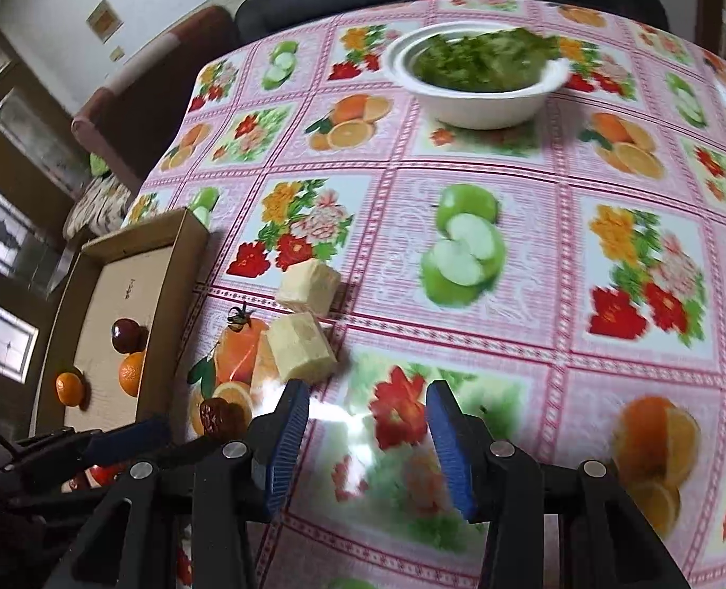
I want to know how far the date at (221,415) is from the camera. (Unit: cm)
About 16.7 centimeters.

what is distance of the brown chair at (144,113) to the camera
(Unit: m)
0.953 meters, roughly.

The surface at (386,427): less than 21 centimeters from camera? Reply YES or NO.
YES

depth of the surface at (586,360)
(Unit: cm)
Approximately 13.6 centimeters.

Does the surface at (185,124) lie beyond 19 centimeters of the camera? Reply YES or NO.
YES

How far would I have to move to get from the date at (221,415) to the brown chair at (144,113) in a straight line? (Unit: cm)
That's roughly 138.5 centimeters.

